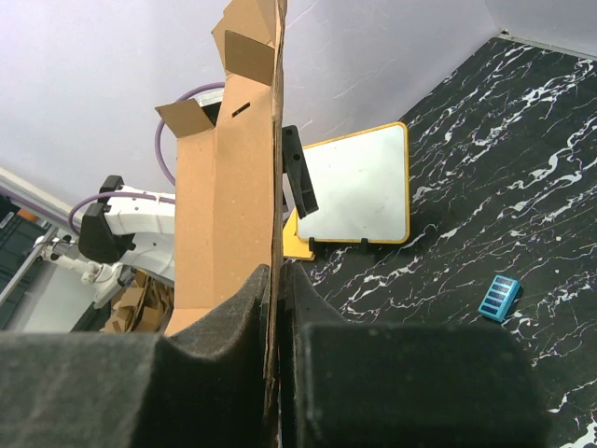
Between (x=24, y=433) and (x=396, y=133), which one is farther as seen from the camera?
(x=396, y=133)

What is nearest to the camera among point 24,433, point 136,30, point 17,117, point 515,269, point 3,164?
point 24,433

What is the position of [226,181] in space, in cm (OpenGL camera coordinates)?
(-6.2, 3.9, -31.4)

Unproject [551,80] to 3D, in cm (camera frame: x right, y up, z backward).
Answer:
(44.4, 25.8, -63.8)

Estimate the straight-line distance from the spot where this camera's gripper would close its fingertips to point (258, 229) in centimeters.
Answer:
13.8

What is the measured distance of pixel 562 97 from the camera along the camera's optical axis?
1.977 ft

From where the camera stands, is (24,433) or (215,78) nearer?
(24,433)

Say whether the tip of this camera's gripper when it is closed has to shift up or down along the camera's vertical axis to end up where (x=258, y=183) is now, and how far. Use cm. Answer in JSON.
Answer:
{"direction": "up", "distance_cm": 5.2}

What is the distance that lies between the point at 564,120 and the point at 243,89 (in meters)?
0.54

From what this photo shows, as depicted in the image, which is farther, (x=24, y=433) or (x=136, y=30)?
(x=136, y=30)

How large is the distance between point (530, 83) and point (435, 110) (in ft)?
0.62

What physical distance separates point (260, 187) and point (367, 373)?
0.26 m

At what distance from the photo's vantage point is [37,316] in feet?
8.03

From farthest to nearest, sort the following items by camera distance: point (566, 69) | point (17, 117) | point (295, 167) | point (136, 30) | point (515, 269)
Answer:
point (17, 117) → point (136, 30) → point (566, 69) → point (515, 269) → point (295, 167)

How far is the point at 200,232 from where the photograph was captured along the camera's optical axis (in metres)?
0.33

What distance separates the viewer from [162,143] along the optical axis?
851 mm

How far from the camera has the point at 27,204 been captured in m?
0.84

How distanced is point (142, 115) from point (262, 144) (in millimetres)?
627

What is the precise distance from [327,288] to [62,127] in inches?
26.22

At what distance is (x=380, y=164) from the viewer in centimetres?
66.4

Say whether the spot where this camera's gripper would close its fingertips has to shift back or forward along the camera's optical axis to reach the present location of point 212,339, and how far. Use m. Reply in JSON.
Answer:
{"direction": "back", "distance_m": 0.077}

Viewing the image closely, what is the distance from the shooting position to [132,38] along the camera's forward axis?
718mm

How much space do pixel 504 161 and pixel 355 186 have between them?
0.839ft

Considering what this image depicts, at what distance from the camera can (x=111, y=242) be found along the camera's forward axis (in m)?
0.57

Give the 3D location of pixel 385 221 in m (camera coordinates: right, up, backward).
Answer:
(0.155, 0.010, -0.657)

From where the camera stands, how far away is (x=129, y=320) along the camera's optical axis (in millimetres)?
1015

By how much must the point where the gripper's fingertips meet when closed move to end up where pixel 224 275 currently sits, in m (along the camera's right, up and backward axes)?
(-0.053, -0.023, -0.150)
